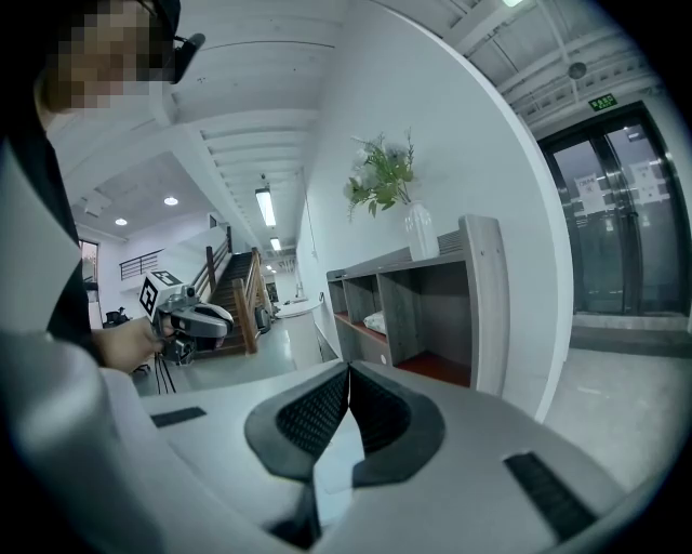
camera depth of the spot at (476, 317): 19.1 cm
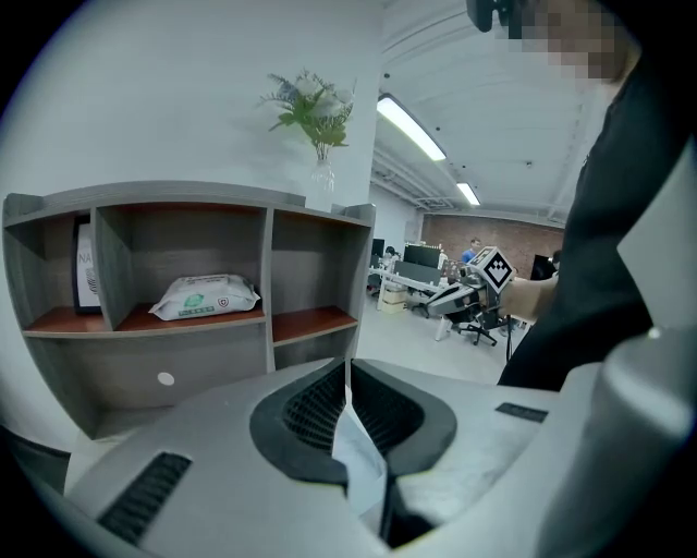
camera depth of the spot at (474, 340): 218.0 cm
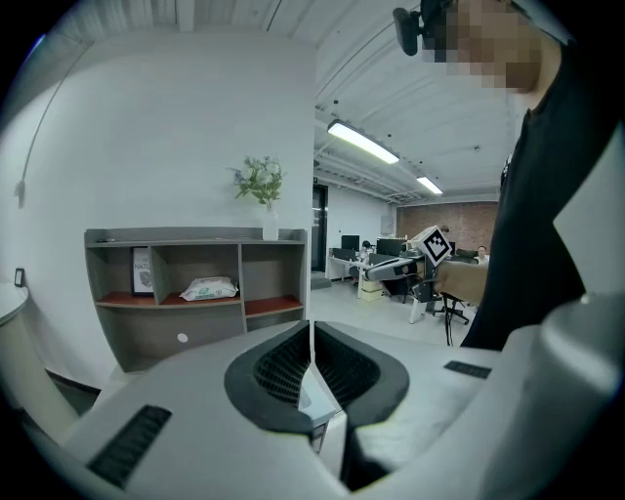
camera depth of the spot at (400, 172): 293.5 cm
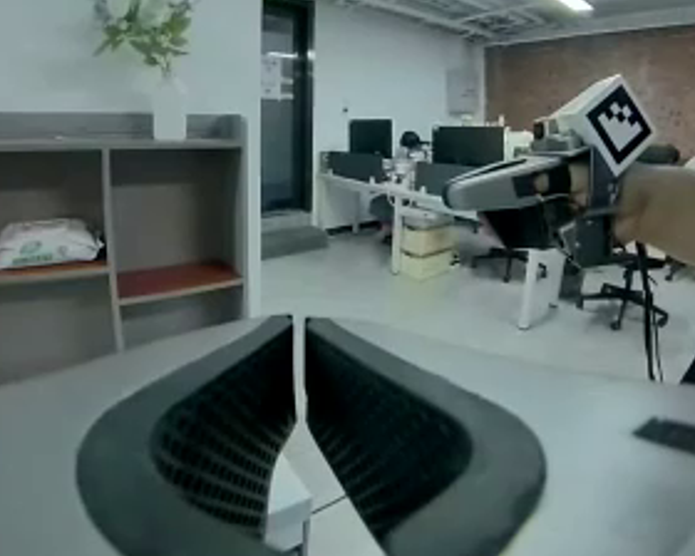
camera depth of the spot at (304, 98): 347.8 cm
